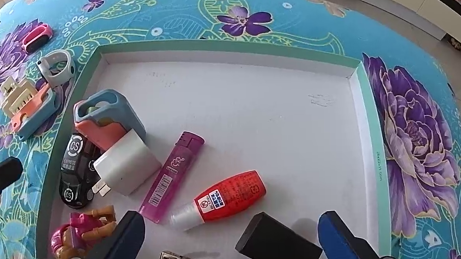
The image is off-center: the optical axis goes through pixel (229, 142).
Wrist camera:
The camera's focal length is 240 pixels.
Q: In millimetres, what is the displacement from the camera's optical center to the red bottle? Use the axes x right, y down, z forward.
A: (5, 32, 171)
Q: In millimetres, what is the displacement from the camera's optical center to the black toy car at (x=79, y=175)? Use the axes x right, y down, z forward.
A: (-125, 22, 172)
